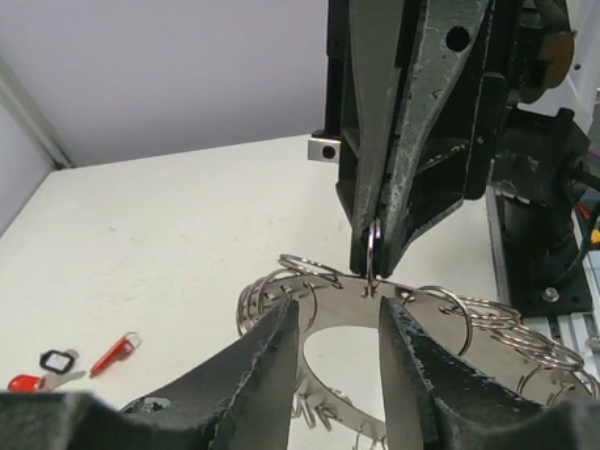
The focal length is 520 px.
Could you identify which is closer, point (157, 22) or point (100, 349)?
point (100, 349)

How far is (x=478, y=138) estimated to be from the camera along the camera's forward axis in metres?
0.198

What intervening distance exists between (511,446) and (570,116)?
419 mm

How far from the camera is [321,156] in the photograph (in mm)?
231

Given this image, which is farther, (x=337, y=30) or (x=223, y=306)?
(x=223, y=306)

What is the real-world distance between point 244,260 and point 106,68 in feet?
1.382

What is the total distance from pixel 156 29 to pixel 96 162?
1.005 feet

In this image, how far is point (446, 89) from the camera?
0.161 m

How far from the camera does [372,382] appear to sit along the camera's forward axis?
0.447 metres

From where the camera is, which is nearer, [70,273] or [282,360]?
[282,360]

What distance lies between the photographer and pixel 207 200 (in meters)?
0.717

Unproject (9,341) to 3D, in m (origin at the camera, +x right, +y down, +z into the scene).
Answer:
(-0.343, 0.139, 0.626)

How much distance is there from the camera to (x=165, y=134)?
88.9 cm

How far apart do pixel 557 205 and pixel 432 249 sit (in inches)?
5.58

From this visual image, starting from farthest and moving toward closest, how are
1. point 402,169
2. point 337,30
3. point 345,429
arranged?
point 345,429, point 337,30, point 402,169

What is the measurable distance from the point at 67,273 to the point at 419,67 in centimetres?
63.9

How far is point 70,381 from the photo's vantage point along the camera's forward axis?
0.553 meters

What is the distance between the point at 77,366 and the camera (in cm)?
56.5

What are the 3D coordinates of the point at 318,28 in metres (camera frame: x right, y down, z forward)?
(0.027, -0.270, 0.717)

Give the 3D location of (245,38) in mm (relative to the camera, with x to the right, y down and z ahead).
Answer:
(-76, -264, 747)

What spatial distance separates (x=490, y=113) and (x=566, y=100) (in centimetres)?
25.4

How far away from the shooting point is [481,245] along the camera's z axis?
0.522 meters

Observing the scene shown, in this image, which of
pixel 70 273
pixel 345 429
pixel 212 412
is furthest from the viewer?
pixel 70 273
